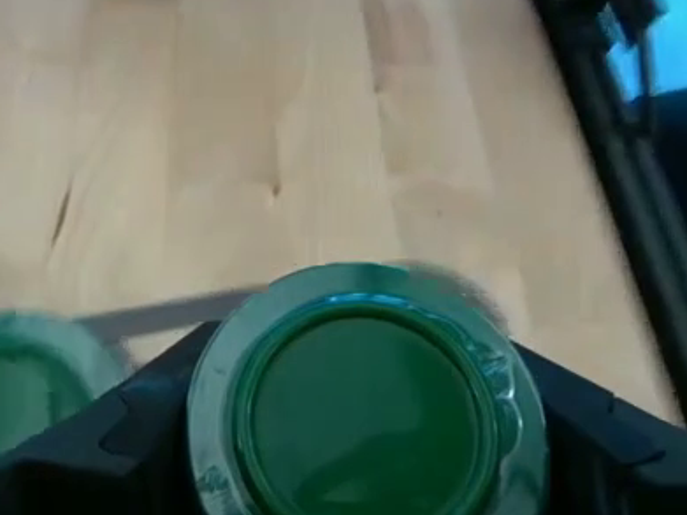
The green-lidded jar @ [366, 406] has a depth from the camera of 3 inches.
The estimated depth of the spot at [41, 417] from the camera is 4 inches.
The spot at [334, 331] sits 3 inches from the camera.
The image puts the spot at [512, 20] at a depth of 12 inches.
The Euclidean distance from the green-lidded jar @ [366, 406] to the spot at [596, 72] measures 11 inches.
